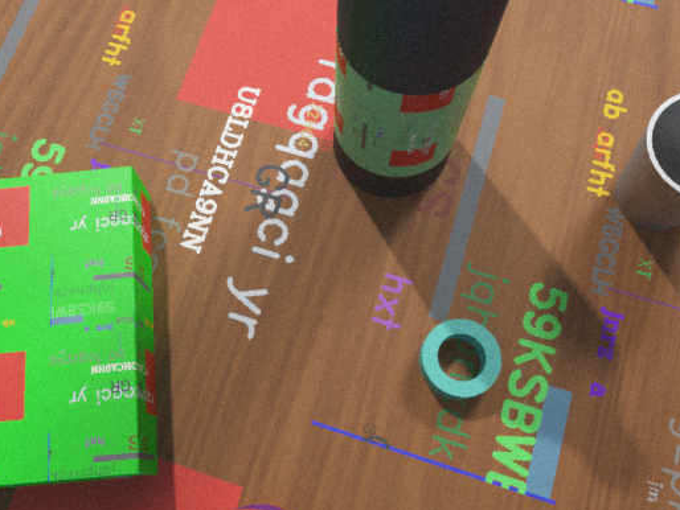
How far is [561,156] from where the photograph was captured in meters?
0.567

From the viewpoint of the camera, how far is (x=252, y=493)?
1.617 feet

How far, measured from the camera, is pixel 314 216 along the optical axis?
55.0 centimetres

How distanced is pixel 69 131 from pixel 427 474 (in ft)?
1.211

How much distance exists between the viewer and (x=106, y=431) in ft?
1.469

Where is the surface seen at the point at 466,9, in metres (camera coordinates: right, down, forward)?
(0.056, -0.110, 0.336)

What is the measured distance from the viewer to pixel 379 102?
422mm

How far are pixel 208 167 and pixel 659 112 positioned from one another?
0.312m

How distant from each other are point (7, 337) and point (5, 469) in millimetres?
82

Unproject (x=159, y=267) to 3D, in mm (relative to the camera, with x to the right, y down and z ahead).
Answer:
(-133, 9, 536)

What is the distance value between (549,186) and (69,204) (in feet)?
1.132

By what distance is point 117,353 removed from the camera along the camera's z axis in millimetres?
462

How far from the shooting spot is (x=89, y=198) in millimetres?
491

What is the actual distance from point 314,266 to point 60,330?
18.2 cm

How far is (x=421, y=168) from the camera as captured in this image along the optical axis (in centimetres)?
50.9

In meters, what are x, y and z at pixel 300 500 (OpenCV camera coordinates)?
(-0.026, 0.162, 0.492)

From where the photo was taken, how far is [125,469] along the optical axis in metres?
0.442
